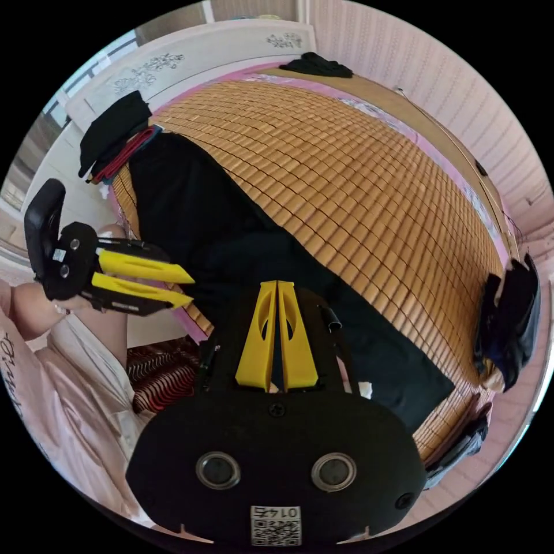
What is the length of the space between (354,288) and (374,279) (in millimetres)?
46

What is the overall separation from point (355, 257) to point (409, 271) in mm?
124

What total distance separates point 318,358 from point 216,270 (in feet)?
0.748

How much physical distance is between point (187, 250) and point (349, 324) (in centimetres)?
30.1

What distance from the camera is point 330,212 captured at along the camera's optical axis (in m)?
0.277

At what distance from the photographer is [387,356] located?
230 millimetres

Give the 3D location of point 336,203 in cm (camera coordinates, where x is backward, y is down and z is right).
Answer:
(-28.2, -15.3, 11.2)

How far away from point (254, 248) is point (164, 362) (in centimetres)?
43.6

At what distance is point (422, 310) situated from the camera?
0.797 feet

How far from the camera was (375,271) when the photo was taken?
10.09 inches

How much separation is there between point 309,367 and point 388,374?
10.84 inches

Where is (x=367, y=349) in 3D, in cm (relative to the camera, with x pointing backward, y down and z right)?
(-23.2, 10.9, 14.6)

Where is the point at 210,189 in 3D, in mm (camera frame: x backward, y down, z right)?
(-280, -188, -137)

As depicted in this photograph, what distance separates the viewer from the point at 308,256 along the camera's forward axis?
26.0 centimetres

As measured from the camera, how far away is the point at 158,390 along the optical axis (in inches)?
10.60

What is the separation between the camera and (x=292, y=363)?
0.065 metres

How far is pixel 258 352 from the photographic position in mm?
69

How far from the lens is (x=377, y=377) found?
0.223 metres
